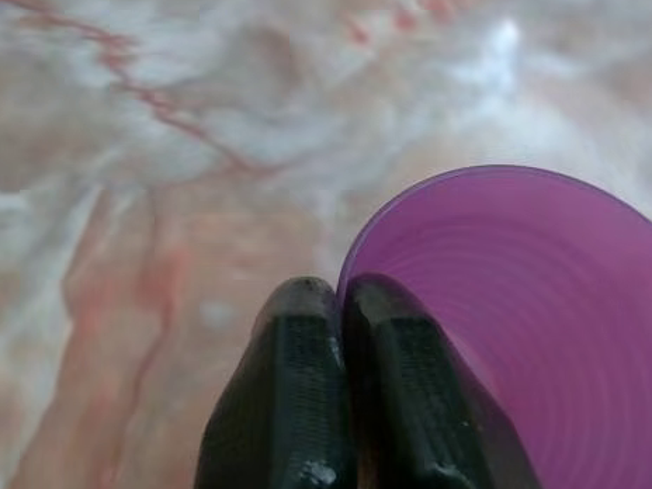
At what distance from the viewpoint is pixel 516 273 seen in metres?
0.132

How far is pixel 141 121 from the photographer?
278 millimetres

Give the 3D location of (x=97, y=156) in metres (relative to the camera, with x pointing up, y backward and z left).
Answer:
(0.042, -0.269, 0.109)

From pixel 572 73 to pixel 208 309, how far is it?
180 millimetres

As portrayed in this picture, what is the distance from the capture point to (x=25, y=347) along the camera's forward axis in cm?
21.5

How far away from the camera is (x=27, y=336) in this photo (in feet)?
0.715

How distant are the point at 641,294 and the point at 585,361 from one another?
0.73 inches

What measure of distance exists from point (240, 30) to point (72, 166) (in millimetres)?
114

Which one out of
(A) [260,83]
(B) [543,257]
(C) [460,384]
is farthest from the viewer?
(A) [260,83]

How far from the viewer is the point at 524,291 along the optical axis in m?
0.134

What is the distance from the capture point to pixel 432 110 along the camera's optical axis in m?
0.251

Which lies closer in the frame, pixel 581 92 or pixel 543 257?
pixel 543 257

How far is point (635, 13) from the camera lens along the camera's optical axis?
0.865 ft

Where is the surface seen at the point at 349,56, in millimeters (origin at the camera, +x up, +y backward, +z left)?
(90, -279, -11)

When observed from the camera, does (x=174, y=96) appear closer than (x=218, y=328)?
No

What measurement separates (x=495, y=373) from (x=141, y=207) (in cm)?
16.6

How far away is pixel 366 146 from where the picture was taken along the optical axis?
245 mm

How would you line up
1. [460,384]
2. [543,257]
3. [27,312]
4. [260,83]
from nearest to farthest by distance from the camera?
[460,384] → [543,257] → [27,312] → [260,83]

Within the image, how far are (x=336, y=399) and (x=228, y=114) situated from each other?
8.94 inches

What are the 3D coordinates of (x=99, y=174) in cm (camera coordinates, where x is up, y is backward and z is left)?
(3.2, -26.2, 10.5)

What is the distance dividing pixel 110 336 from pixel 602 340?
0.165 m

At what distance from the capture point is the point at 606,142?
0.746 ft
